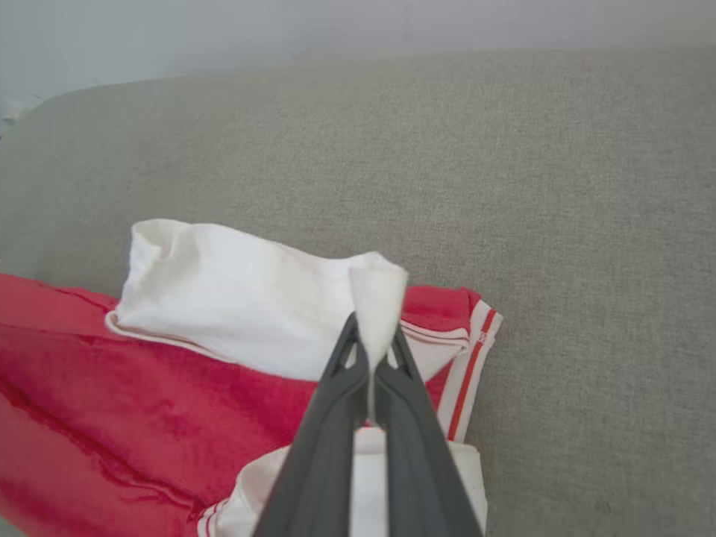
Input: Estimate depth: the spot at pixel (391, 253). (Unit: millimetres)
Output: 226 mm
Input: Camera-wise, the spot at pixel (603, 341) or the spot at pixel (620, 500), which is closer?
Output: the spot at pixel (620, 500)
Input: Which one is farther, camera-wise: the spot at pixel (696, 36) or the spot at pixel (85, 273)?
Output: the spot at pixel (696, 36)
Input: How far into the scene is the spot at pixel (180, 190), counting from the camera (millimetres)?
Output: 308 mm
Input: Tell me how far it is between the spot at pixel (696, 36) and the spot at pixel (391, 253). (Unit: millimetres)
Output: 525 mm
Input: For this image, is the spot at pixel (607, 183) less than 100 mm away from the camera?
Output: no
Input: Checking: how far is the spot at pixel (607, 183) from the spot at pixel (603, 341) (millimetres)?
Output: 95 mm
